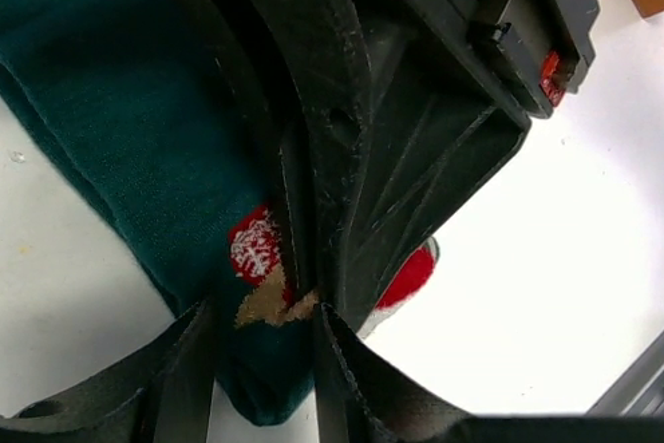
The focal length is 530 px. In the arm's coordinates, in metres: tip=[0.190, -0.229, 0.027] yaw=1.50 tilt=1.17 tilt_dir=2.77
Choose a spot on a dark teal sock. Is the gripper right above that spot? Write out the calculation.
Dark teal sock: at (91, 56)
Going straight down, the gripper lands at: (246, 314)
Error right in the image ≈ -0.051 m
Error up in the image ≈ 0.068 m
Image right, in the arm's axes = (cos(yaw), sin(yaw)) = (cos(1.50), sin(1.50)) = (0.071, 0.997)
Image up, in the arm's axes = (-sin(yaw), cos(yaw)) = (-0.997, 0.071)
Move = error right × image right + error up × image up = -0.051 × (0.071, 0.997) + 0.068 × (-0.997, 0.071) = (-0.071, -0.046) m
New position = tip + move = (0.190, -0.229) + (-0.071, -0.046) = (0.119, -0.275) m
Length of the move = √((-0.071)² + (-0.046)²) = 0.085 m
Lined up (within 0.02 m)? 0.085 ≥ 0.02, so no
